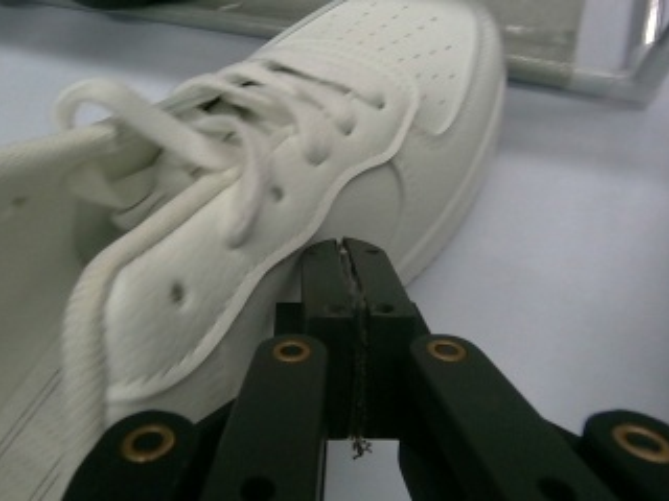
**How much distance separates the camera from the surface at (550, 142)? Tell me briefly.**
Around 20 cm.

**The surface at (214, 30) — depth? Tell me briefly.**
Maybe 25 cm.

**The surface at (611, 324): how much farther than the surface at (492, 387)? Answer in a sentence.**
The surface at (611, 324) is 10 cm farther back.

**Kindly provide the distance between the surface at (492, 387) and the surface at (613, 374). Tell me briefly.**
Roughly 12 cm.

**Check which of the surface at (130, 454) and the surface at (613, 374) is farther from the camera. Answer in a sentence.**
The surface at (613, 374), it's more distant.

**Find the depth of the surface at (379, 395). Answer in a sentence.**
That's 8 cm.

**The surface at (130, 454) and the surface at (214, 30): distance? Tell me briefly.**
roughly 26 cm

